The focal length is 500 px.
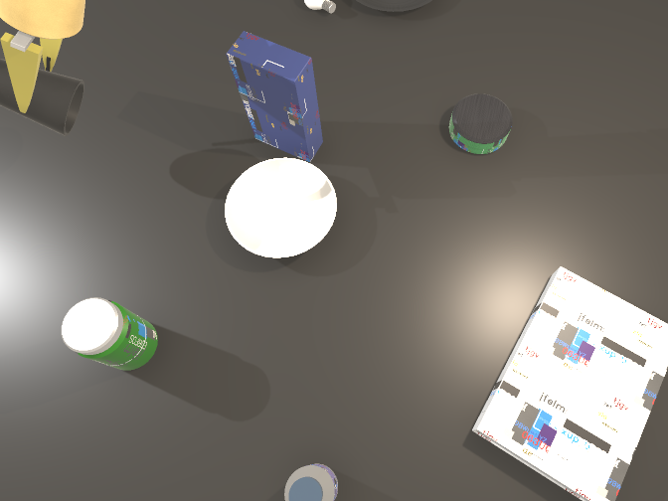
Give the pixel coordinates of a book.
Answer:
[580,387]

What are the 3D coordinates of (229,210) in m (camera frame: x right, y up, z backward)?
(-0.136, 0.052, -0.658)

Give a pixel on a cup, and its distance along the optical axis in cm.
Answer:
[43,98], 58.5 cm

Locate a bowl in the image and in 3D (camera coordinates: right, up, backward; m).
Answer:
(280, 208), at (-0.072, 0.058, -0.686)

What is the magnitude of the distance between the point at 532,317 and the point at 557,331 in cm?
3.3

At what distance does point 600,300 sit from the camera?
58.6 cm

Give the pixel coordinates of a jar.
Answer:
[108, 334]

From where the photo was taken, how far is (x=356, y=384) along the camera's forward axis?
0.596m

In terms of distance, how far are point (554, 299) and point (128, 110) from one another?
2.159 ft

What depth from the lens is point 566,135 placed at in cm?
70.9

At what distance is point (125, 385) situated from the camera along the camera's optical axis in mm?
613

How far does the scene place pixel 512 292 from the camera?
2.055ft

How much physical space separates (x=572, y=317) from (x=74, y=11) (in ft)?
2.064

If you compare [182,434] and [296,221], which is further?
[296,221]

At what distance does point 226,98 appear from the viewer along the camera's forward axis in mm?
766

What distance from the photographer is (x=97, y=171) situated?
0.729 meters

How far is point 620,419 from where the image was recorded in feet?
1.754

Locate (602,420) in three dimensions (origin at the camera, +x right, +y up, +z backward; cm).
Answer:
(29.7, -18.9, -53.6)

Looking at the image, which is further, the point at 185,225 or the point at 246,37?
the point at 185,225

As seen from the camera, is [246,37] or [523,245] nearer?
[246,37]

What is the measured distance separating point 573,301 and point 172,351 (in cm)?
49.2
